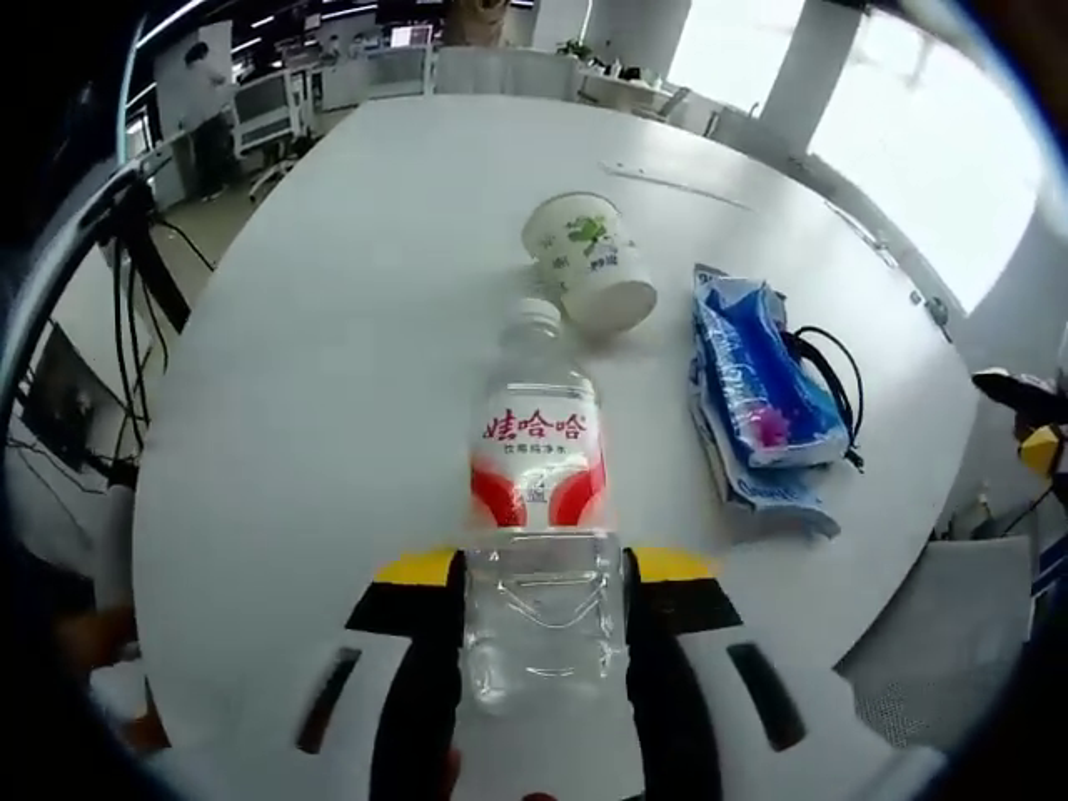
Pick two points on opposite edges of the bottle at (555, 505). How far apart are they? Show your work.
Physical size ≈ 3.9 cm
Opposite edges: (473, 505), (606, 505)
Size in pixels = 606 - 473 = 133 px
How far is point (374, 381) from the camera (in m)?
0.179
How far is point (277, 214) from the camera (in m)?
0.258
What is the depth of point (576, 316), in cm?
19.5
